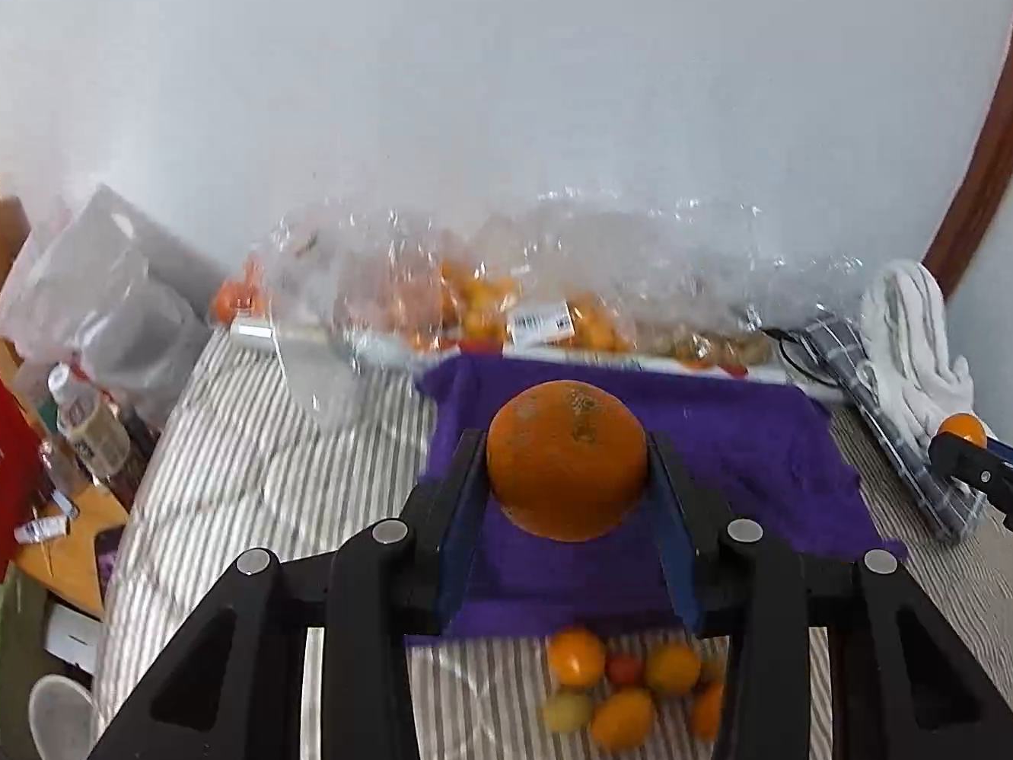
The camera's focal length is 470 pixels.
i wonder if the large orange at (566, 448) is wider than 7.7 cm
no
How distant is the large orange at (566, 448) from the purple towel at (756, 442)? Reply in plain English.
In the real scene, the purple towel at (756, 442) and the large orange at (566, 448) are separated by 13.8 in, point to point.
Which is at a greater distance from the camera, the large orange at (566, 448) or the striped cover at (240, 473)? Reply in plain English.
Of the large orange at (566, 448) and the striped cover at (240, 473), the more distant from the viewpoint is the striped cover.
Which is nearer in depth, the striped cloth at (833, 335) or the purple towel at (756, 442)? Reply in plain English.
Looking at the striped cloth at (833, 335) and the purple towel at (756, 442), what sits nearer the lens is the purple towel.
